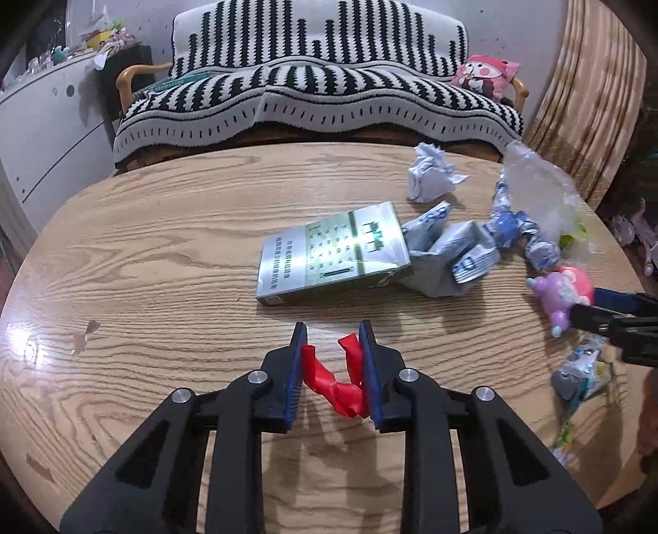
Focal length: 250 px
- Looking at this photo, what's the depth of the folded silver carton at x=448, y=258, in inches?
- 6.1 in
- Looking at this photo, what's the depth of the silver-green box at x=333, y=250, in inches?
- 6.5 in
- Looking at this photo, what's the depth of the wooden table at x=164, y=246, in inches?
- 7.9 in
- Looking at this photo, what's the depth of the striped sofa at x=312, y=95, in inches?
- 24.9 in
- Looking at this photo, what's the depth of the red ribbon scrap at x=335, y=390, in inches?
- 3.7 in
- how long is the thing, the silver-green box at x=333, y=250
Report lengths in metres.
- 0.101 m
